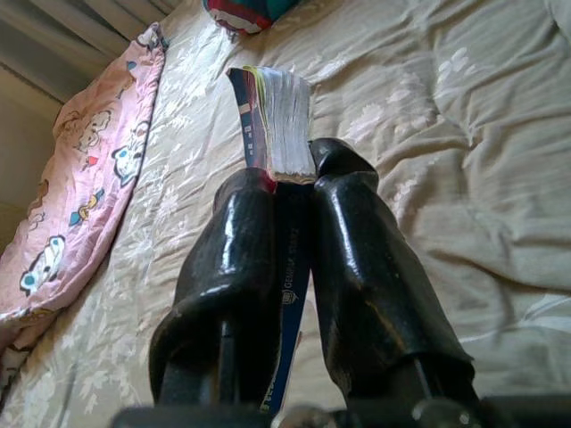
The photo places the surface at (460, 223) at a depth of 0.344 metres.
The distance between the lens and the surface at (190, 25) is 1.115 metres.
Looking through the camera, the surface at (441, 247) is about 0.343 metres away.
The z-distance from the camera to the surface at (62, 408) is 0.623 metres.
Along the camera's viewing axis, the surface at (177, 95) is 0.931 metres out.
